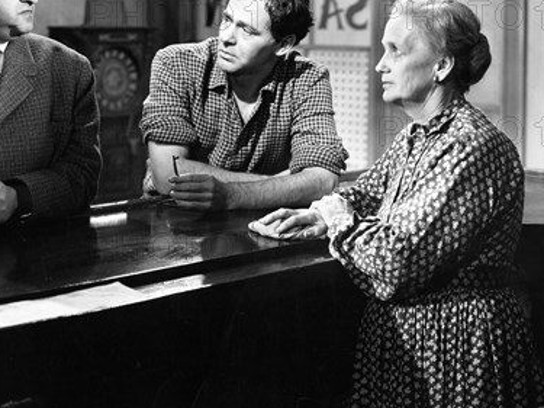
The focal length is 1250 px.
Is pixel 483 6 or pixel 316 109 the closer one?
pixel 316 109

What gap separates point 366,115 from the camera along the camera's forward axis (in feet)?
23.7

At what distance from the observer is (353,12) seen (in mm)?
7370

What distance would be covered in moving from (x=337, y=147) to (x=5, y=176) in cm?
104

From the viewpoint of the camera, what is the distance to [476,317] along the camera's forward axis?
2955 mm

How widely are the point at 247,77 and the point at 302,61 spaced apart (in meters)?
0.20

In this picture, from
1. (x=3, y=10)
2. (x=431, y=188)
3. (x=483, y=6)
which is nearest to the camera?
(x=431, y=188)

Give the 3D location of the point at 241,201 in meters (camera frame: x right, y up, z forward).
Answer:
(-0.09, 0.01, 3.63)

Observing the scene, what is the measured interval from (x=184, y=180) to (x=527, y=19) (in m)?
3.33

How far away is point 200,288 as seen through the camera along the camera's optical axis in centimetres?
274

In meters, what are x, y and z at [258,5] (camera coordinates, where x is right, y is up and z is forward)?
(-0.04, 0.60, 3.74)

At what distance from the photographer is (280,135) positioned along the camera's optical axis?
3.99 metres

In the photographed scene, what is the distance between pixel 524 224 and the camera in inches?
142

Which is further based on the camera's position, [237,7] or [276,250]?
[237,7]

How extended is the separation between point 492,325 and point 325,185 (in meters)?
1.00

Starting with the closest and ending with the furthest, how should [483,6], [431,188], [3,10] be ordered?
[431,188]
[3,10]
[483,6]

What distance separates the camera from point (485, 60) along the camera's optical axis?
3.01m

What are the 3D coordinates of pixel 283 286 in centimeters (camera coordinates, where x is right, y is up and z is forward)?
(3, -20, 296)

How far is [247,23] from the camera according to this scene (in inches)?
147

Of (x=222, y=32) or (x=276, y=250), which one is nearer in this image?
(x=276, y=250)

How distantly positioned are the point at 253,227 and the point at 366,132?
400cm

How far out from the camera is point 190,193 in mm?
3561

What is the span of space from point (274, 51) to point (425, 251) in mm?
1243
